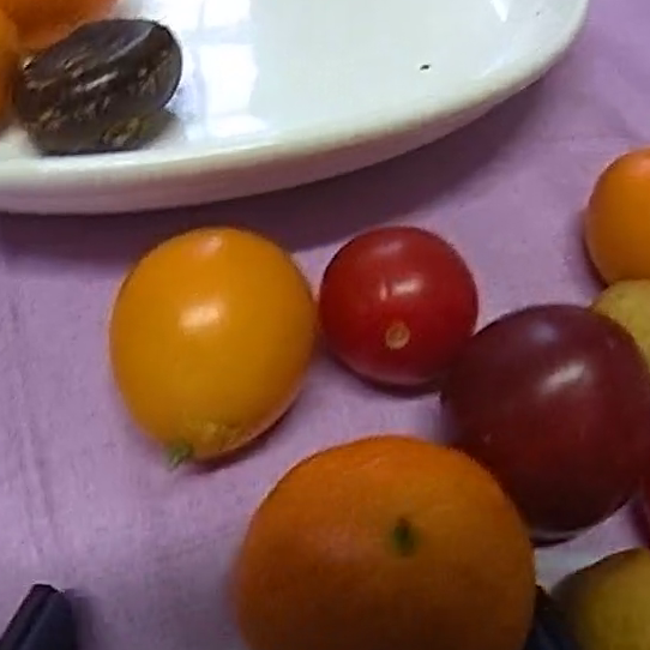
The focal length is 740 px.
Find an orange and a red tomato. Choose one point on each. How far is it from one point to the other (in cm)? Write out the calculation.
Orange: at (386, 569), depth ≈ 9.1 cm
Red tomato: at (399, 293), depth ≈ 12.5 cm
Difference across the image ≈ 4.1 cm
Depth difference = 12.5 - 9.1 = 3.4 cm
Distance = sqrt(difference across the image^2 + depth difference^2) = sqrt(4.1^2 + 3.4^2) = 5.3 cm
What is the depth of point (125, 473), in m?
0.132
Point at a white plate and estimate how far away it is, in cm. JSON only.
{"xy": [339, 43], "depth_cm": 19.6}
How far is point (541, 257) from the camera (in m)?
0.162
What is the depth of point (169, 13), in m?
0.206
